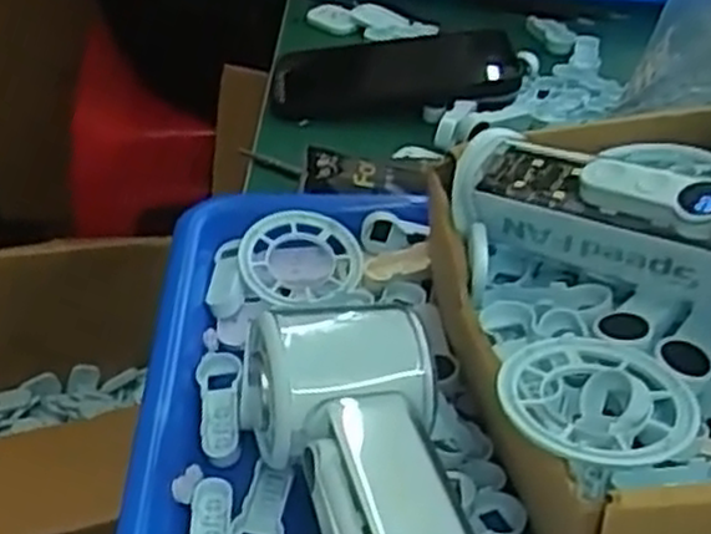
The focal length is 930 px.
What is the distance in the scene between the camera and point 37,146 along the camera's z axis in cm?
137.6

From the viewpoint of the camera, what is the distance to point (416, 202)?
17.94 inches

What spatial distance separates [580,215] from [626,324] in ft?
0.13

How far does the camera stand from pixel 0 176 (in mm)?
1418

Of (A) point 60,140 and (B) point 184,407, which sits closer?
(B) point 184,407

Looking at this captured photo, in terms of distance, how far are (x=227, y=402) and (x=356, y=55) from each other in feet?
1.09

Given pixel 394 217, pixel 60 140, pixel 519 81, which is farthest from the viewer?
pixel 60 140

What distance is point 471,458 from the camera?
1.156 ft

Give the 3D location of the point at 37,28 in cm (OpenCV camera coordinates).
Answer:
(-43.1, -32.4, 125.5)

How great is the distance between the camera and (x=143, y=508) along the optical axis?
0.31 metres

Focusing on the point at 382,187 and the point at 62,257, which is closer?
the point at 382,187

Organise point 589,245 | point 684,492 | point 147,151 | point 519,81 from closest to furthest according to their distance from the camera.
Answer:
1. point 684,492
2. point 589,245
3. point 519,81
4. point 147,151

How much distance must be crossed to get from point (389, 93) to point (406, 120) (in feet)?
0.10

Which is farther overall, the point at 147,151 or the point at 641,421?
the point at 147,151

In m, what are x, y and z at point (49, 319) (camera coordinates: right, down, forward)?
(-0.284, 0.048, 0.836)

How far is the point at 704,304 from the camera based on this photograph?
31.1 cm

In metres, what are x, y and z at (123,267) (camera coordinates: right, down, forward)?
(-0.212, 0.000, 0.834)

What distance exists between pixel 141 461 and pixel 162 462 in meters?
0.01

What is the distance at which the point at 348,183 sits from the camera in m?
0.47

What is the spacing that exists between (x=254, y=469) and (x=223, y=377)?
0.05 metres

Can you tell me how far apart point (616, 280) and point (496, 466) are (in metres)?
0.08

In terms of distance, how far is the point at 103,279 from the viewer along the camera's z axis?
835 mm

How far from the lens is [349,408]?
1.037 ft
